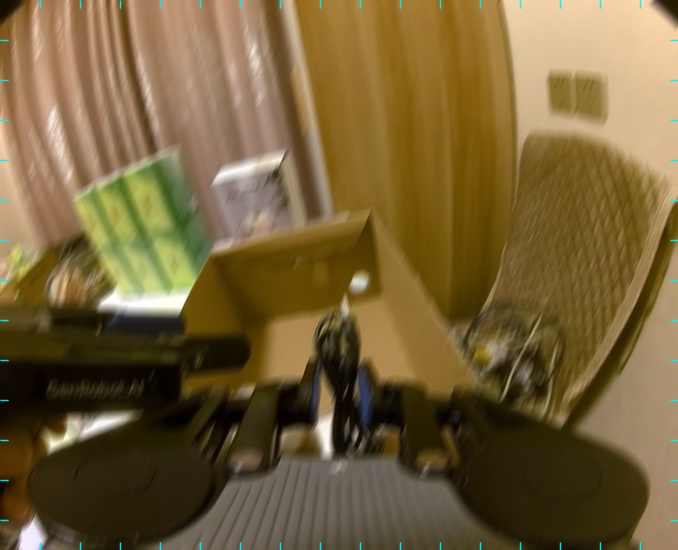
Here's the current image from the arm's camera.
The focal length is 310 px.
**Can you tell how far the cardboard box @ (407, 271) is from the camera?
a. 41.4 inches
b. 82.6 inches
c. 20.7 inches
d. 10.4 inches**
d

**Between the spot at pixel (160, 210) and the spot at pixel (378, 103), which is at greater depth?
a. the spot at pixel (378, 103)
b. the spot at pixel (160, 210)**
a

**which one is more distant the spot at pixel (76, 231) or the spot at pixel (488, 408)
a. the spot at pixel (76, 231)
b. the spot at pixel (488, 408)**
a

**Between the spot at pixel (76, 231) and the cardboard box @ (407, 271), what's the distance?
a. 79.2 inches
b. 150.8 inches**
a

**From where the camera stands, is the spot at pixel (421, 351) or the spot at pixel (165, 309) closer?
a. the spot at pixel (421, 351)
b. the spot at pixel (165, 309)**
a

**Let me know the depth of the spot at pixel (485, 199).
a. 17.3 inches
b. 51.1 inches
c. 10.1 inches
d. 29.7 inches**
d

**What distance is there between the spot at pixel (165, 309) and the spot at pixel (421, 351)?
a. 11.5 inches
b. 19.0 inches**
b

